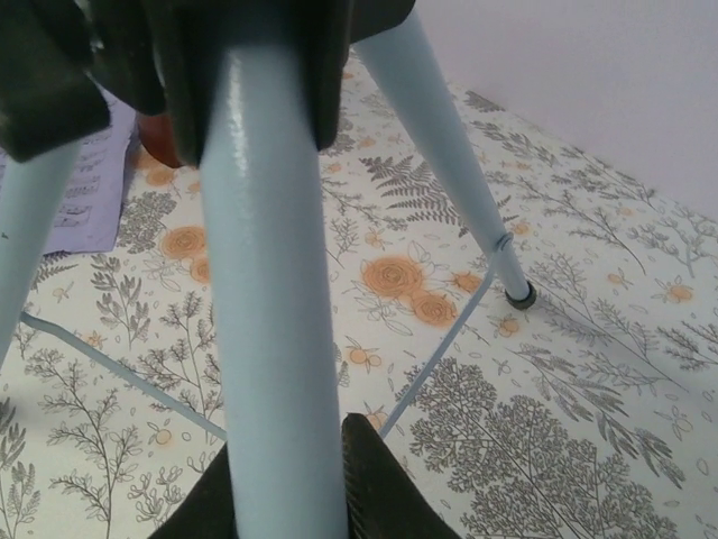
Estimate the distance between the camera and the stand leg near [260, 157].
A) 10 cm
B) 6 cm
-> B)
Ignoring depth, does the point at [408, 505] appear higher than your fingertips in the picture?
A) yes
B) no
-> B)
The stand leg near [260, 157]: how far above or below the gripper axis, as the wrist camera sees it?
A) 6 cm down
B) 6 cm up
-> B)
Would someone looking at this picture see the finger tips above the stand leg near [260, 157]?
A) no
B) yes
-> A)
